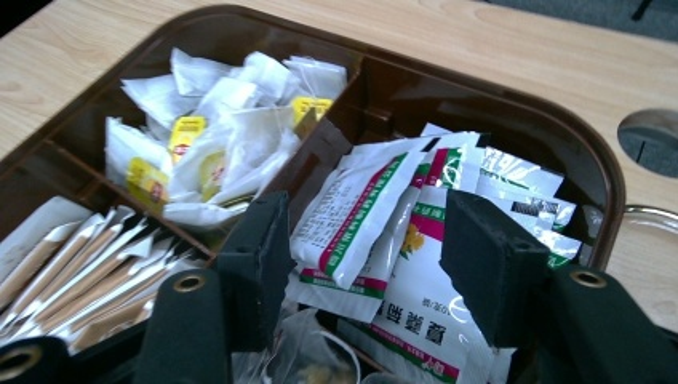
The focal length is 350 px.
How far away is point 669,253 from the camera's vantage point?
17.0 centimetres

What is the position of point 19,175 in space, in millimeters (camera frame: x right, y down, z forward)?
(-164, -8, 178)

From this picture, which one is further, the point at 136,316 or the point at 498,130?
the point at 498,130

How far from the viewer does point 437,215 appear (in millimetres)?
148

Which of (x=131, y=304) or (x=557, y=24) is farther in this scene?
(x=557, y=24)

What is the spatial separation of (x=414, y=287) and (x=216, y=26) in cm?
19.8

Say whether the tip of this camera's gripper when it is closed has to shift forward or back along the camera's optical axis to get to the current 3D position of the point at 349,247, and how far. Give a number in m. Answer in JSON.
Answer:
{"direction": "forward", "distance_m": 0.022}

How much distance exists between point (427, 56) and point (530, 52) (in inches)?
2.83

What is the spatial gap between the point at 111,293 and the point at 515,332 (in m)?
0.155

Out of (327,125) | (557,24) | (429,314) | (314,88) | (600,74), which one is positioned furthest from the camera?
(557,24)

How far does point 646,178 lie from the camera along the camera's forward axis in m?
0.191

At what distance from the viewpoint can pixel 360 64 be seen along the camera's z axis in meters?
0.185

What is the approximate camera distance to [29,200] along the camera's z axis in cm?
18.4

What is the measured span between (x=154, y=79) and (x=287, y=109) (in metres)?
0.094

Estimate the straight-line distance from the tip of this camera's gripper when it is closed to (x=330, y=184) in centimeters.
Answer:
7.9

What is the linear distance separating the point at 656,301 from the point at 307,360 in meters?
0.164

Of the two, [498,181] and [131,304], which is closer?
[131,304]

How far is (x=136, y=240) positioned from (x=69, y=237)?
45mm

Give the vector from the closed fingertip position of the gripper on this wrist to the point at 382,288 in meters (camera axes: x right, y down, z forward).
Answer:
(0.008, 0.031, 0.022)

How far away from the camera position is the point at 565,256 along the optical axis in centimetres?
12.9

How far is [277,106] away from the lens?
0.194 m

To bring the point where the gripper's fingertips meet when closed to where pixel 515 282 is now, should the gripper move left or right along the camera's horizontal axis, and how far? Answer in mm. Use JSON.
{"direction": "right", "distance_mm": 27}

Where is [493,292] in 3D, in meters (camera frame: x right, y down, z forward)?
(0.033, 0.021, 0.074)

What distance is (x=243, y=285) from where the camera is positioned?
0.070 m

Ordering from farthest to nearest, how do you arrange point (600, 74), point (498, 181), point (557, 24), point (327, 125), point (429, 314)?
point (557, 24) > point (600, 74) > point (327, 125) > point (498, 181) > point (429, 314)

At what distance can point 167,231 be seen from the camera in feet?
0.565

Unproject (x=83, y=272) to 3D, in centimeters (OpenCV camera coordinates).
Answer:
(-12.0, 3.8, 16.3)
